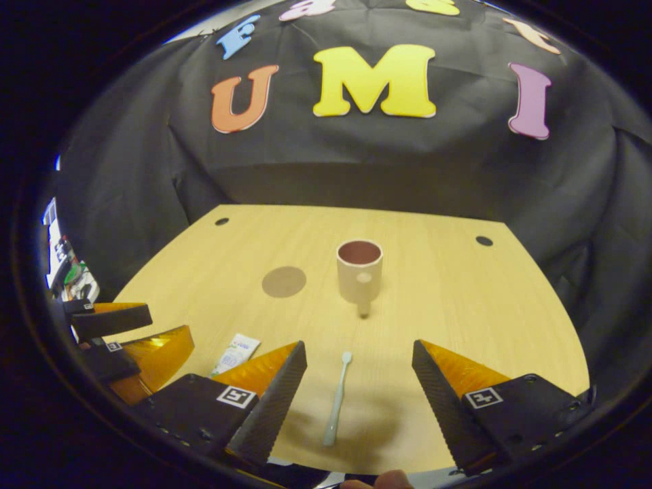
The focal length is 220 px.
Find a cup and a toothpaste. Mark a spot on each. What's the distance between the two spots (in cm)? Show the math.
Cup: pixel (360, 253), depth ≈ 37.3 cm
Toothpaste: pixel (242, 345), depth ≈ 28.2 cm
Gap in the image plane ≈ 23.6 cm
Depth gap = 37.3 - 28.2 = 9.1 cm
Total distance = √(gap in the image plane² + depth gap²) = √(23.6² + 9.1²) = 25.3 cm
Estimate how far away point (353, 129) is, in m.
0.485
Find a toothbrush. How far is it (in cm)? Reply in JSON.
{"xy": [348, 355], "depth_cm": 28.2}
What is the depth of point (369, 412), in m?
0.215
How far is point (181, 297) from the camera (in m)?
0.362
